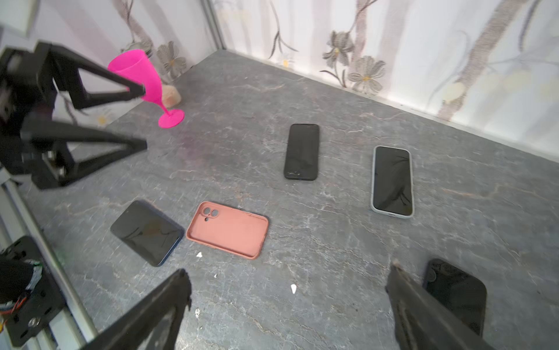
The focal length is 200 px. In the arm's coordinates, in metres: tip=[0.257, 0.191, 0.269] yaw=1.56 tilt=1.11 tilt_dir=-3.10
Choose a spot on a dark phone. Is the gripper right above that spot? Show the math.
Dark phone: pixel (147, 232)
Where the gripper would land: (303, 310)
Error right in the picture ≈ -0.299 m
Error up in the picture ≈ 0.121 m
Picture right, in the arm's axes = (cos(yaw), sin(yaw)) = (cos(1.56), sin(1.56)) = (0.011, 1.000)
Picture up, in the arm's axes = (-sin(yaw), cos(yaw)) = (-1.000, 0.011)
Move = error right · picture right + error up · picture up = -0.299 · (0.011, 1.000) + 0.121 · (-1.000, 0.011) = (-0.124, -0.298) m
Goal = tip + move = (0.257, 0.191) + (-0.124, -0.298) = (0.133, -0.107) m
Length of the move = √((-0.124)² + (-0.298)²) = 0.323 m
Lined up (within 0.02 m)? 0.323 ≥ 0.02, so no
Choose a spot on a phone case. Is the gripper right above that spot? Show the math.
Phone case: pixel (227, 229)
Where the gripper would land: (303, 310)
Error right in the picture ≈ -0.140 m
Error up in the picture ≈ 0.123 m
Picture right, in the arm's axes = (cos(yaw), sin(yaw)) = (cos(1.56), sin(1.56)) = (0.011, 1.000)
Picture up, in the arm's axes = (-sin(yaw), cos(yaw)) = (-1.000, 0.011)
Move = error right · picture right + error up · picture up = -0.140 · (0.011, 1.000) + 0.123 · (-1.000, 0.011) = (-0.125, -0.139) m
Goal = tip + move = (0.257, 0.191) + (-0.125, -0.139) = (0.132, 0.052) m
Length of the move = √((-0.125)² + (-0.139)²) = 0.187 m
Lined up (within 0.02 m)? 0.187 ≥ 0.02, so no
